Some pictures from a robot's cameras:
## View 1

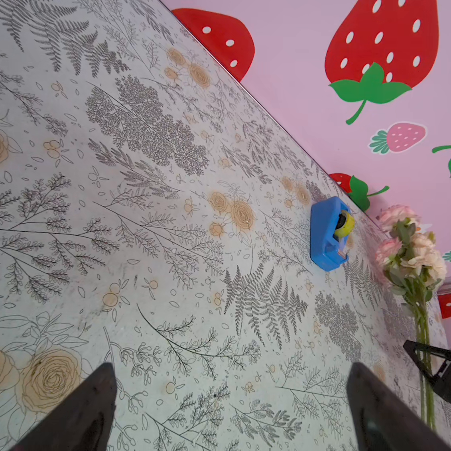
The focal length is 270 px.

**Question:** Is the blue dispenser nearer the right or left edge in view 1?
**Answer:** right

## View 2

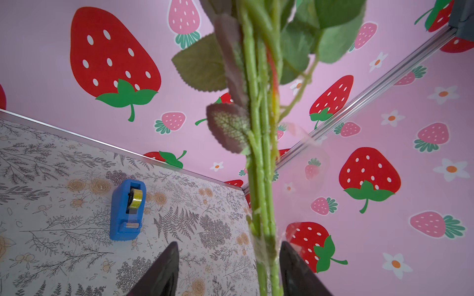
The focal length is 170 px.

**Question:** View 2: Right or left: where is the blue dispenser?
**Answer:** left

